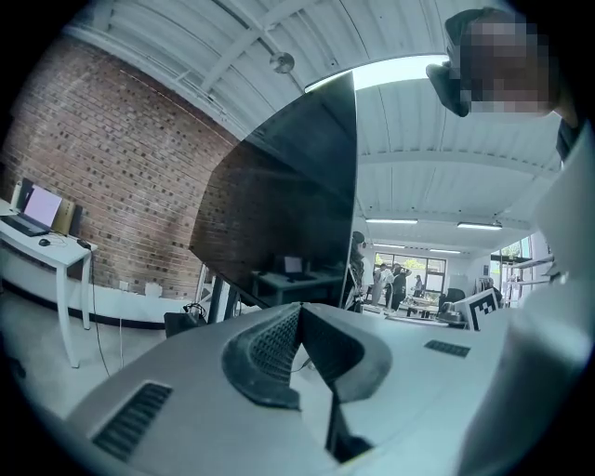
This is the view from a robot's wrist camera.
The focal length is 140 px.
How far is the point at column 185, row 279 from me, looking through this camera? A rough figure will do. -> 1.3 m
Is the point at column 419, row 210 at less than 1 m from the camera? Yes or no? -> no
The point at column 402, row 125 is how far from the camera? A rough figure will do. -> 1.2 m
